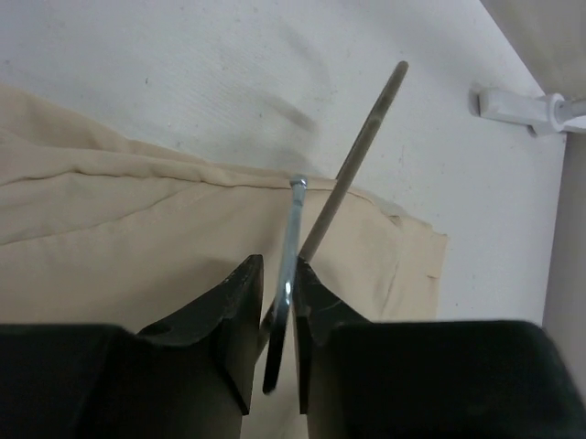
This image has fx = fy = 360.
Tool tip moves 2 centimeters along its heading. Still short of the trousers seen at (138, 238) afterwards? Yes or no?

Yes

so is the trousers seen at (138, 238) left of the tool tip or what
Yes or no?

Yes

